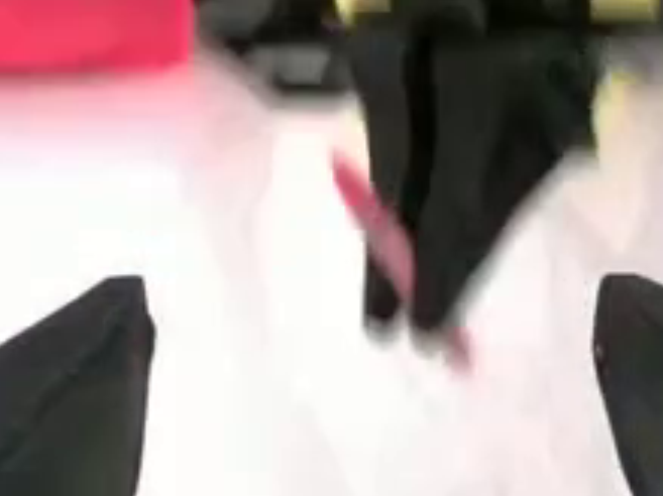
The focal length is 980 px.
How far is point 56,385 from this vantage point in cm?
7.9

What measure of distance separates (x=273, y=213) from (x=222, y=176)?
49mm

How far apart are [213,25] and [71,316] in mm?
599

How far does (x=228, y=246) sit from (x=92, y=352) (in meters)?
0.406

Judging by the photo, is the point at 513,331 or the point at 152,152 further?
the point at 152,152

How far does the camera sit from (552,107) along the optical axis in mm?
277

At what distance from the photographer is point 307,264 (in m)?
0.475

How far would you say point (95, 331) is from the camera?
0.091 meters

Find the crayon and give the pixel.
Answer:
(370, 219)

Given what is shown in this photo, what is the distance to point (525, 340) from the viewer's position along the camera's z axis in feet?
1.398

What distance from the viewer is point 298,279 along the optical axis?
466mm

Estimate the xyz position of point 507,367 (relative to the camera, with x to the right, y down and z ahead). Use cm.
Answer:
(7.1, 4.8, 41.1)

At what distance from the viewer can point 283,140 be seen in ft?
1.909

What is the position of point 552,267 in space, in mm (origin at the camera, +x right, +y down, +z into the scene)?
(103, 8, 469)

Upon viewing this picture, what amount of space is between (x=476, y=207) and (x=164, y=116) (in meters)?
0.368

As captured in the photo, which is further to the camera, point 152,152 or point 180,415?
point 152,152

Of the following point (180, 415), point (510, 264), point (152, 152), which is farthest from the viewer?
point (152, 152)

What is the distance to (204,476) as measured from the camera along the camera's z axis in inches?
14.28
